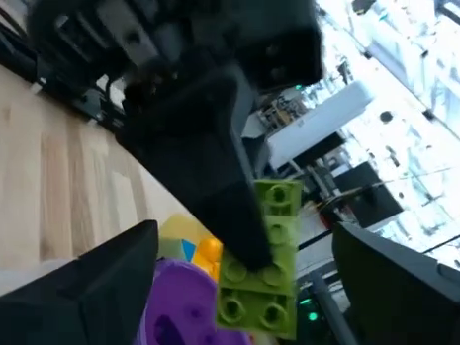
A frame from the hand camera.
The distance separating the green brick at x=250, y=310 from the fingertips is 3.9 centimetres.
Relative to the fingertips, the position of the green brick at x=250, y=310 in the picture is lower.
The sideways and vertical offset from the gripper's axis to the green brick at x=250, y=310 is 0.3 centimetres right and 3.8 centimetres down.
